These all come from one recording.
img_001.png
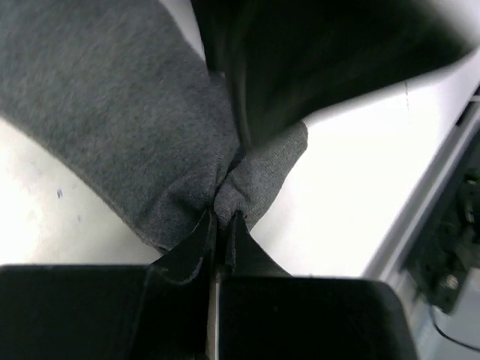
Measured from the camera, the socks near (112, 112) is 0.136 meters away.
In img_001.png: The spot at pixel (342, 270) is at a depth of 0.202 meters.
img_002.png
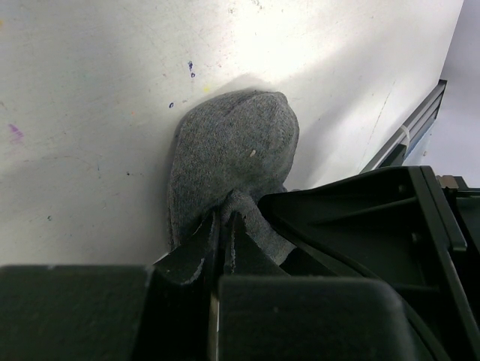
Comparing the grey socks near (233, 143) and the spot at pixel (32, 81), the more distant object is the grey socks near (233, 143).
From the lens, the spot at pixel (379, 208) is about 0.131 meters away.
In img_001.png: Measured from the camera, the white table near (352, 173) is 0.210 meters away.
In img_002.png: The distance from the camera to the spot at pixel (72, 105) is 0.088 meters.
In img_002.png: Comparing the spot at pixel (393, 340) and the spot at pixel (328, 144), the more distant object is the spot at pixel (328, 144).
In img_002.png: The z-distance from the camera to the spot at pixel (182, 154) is 0.121 meters.
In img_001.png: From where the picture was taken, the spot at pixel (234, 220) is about 0.124 meters away.
